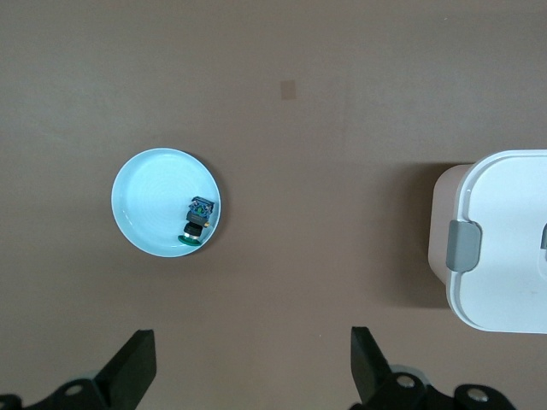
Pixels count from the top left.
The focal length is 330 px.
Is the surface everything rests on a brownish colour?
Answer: Yes, it's greyish brown.
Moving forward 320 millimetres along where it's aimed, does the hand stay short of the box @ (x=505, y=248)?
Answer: No.
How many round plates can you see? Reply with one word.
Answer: One
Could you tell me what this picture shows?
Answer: A robot gripper's two black fingers reach in over a plain brownish surface holding a round, light-blue plate with a small dark object on it and a pale lidded container with grey clips.
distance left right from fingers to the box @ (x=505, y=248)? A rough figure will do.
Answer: 294 millimetres right.
